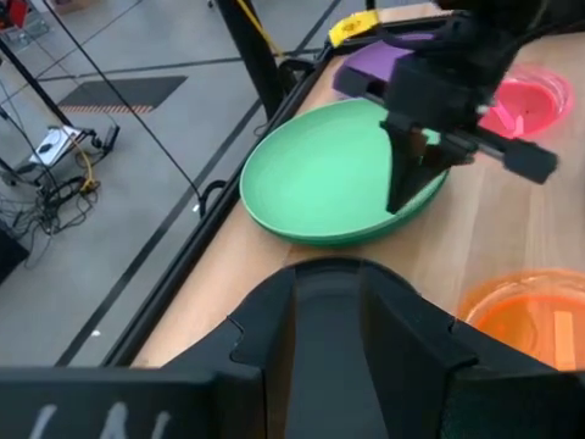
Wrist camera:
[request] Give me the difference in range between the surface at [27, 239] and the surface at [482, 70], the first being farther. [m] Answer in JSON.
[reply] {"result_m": 2.14}
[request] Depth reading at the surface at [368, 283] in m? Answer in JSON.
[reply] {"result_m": 0.10}
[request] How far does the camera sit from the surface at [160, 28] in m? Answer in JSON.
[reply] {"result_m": 4.66}
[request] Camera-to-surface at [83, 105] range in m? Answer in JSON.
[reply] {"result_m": 3.55}
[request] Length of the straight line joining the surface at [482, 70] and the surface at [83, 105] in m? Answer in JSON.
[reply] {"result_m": 3.97}
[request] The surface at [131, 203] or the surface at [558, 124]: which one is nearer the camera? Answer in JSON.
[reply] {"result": "surface at [558, 124]"}
